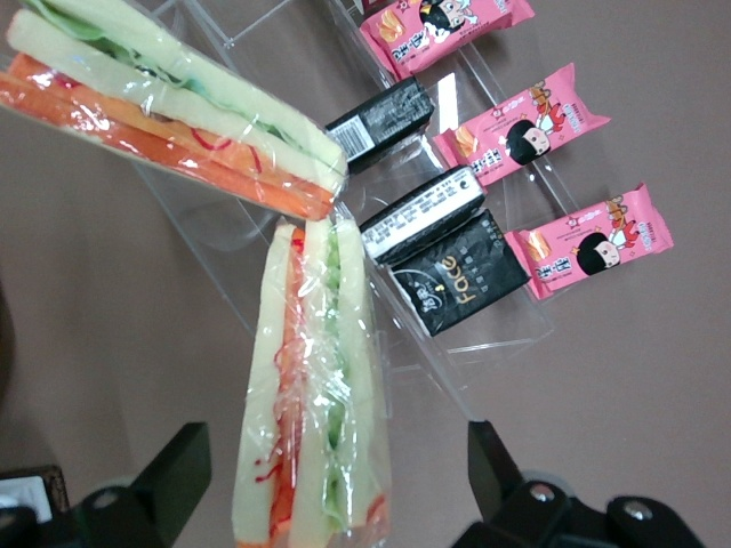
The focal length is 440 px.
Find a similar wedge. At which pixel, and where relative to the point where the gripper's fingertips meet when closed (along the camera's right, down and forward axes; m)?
[173,109], offset (-0.067, -0.118, 0.015)

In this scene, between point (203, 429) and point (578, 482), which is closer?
point (203, 429)

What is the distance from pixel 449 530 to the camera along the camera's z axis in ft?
1.346

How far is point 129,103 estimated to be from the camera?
161mm

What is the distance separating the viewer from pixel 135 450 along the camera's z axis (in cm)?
41.0

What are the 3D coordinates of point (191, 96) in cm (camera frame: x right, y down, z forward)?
(-7.1, -7.1, 17.3)

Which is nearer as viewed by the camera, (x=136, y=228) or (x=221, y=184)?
(x=221, y=184)

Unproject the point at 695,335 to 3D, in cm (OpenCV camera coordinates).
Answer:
(29.3, 5.5, 39.3)

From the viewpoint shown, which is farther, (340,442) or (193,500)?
(340,442)

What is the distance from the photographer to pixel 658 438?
0.400 metres

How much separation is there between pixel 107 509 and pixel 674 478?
1.568ft

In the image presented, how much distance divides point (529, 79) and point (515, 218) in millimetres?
122

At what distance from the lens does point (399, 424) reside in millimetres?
404

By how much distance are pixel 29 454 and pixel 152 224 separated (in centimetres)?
25.0

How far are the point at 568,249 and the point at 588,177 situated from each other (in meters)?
0.104

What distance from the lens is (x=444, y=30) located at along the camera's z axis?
1.026 ft

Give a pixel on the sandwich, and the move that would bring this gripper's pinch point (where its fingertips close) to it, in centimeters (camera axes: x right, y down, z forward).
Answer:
(311, 389), offset (-1.3, -0.9, 1.4)

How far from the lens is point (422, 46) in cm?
31.5

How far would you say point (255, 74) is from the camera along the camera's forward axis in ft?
1.255
